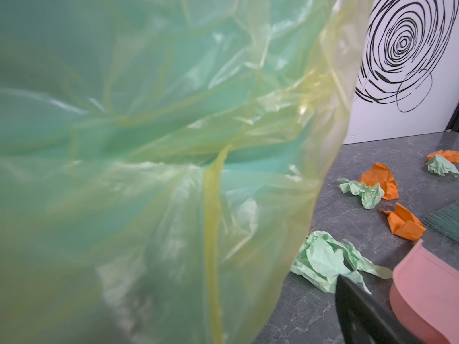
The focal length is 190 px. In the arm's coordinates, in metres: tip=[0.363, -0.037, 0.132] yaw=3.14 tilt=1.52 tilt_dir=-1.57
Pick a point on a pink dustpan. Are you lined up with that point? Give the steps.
Pink dustpan: pixel (447, 310)
Where the gripper would land, going straight down: below the image
Error right in the image: about 0.215 m
Error up in the image: about 0.051 m
Image right, in the arm's axes = (cos(yaw), sin(yaw)) = (cos(3.14), sin(3.14)) = (-1.000, 0.002)
Image up, in the arm's axes = (-sin(yaw), cos(yaw)) = (-0.002, -1.000)
Move = error right * image right + error up * image up = 0.215 * (-1.000, 0.002) + 0.051 * (-0.002, -1.000) = (-0.215, -0.051) m
New position = tip + move = (0.363, -0.037) + (-0.215, -0.051) = (0.148, -0.088) m
Distance to move = sqrt((-0.215)^2 + (-0.051)^2) = 0.221 m
Lined up (within 0.02 m)? 0.221 >= 0.02, so no
